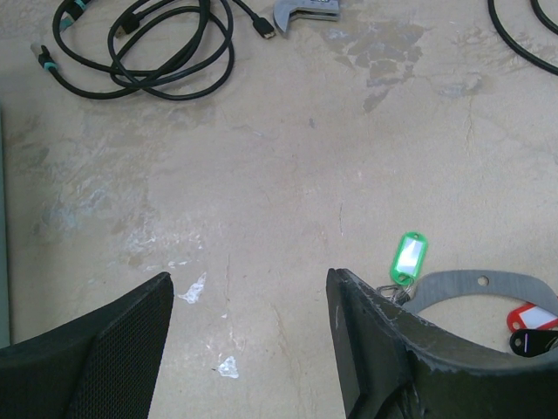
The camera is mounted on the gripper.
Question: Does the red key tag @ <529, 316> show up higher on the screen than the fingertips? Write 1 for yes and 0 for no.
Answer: 0.

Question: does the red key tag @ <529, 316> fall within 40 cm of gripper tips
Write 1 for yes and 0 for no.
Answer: 1

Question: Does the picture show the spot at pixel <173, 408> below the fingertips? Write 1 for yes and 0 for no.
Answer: 1.

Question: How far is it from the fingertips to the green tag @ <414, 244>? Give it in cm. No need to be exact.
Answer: From the fingertips, the distance to the green tag @ <414, 244> comes to 22 cm.

